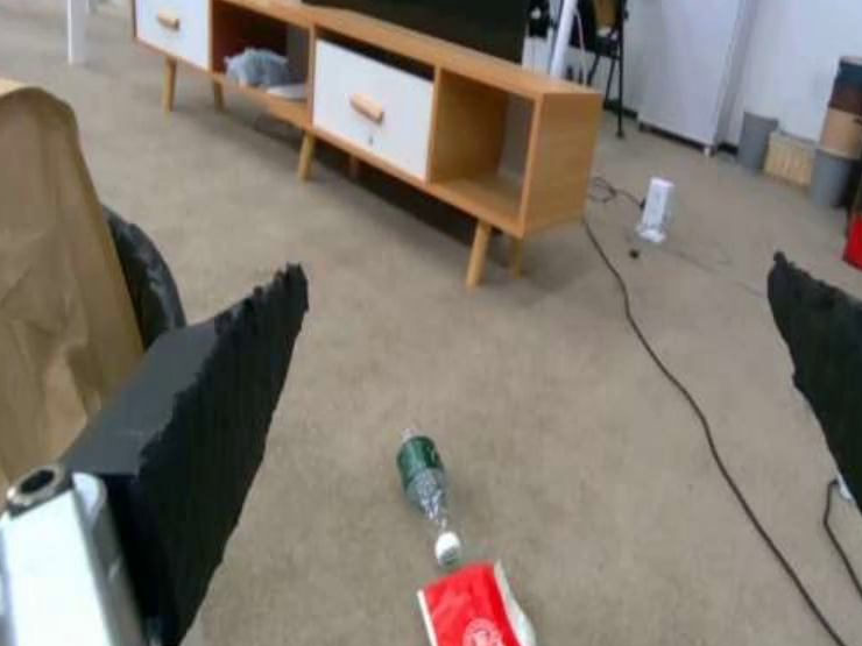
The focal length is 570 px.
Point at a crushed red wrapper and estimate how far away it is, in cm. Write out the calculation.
Position in the image: (472, 612)
Edges: (427, 633), (519, 606)
Span in pixels = √((519 - 427)² + (633 - 606)²) = 96 px
True span ≈ 10.7 cm
Distance = focal length × true span / span in pixels = 570 × 10.7 / 96 = 63.5 cm
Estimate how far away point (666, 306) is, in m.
1.550
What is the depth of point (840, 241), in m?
2.533
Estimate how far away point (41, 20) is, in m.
2.851
